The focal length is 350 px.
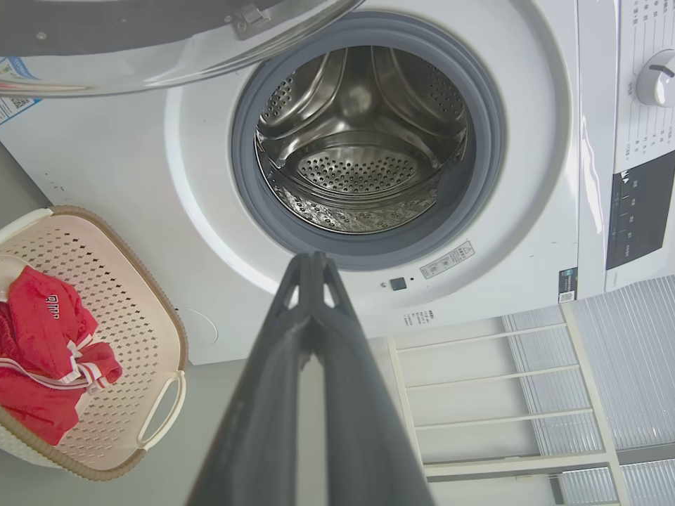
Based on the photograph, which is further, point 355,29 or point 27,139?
point 27,139

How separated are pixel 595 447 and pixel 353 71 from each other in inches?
79.19

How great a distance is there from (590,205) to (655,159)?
86 millimetres

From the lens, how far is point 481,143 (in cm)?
41.7

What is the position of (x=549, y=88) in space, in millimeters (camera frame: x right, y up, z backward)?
(227, 177, -374)

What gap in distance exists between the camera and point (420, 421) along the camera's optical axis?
1889 millimetres

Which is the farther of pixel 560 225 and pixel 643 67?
pixel 560 225

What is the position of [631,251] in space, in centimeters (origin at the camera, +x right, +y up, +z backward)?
(40.3, 0.2, -48.9)

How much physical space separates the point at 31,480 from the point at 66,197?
38.4 centimetres

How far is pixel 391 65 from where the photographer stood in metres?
0.688

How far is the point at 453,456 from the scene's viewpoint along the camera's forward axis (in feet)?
5.916

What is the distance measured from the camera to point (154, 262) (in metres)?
0.542

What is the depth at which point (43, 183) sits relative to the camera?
18.52 inches

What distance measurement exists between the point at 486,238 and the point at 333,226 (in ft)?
0.752

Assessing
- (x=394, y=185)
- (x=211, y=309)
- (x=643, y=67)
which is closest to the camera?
(x=643, y=67)

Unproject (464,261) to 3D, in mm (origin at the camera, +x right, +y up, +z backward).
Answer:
(185, -12, -522)

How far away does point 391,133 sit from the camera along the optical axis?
2.581ft

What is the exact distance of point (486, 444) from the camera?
1.770m

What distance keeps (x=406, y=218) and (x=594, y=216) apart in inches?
9.46

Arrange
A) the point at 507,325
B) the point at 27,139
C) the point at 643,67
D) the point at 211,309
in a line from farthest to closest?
1. the point at 507,325
2. the point at 211,309
3. the point at 27,139
4. the point at 643,67

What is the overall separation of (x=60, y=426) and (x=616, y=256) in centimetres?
77.4

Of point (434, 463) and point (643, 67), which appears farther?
point (434, 463)

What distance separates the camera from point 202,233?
501mm
